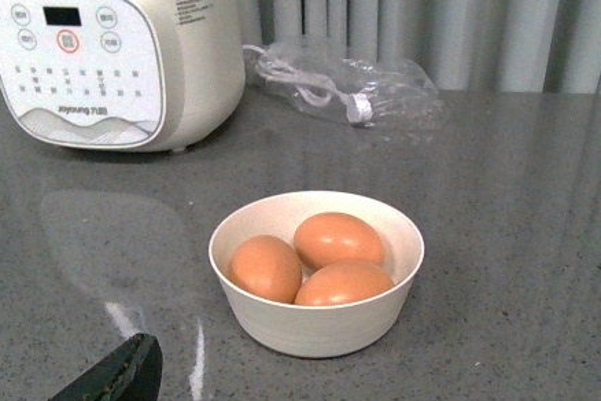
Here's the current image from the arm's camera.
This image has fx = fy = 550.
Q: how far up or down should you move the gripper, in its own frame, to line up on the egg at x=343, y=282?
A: 9.4 centimeters down.
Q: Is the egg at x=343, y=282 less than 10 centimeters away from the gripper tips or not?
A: No.
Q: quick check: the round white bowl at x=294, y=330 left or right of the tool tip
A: Left.
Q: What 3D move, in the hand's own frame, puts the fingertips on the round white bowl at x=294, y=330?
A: 2.5 centimeters to the left, 11.0 centimeters down, 13.2 centimeters forward.
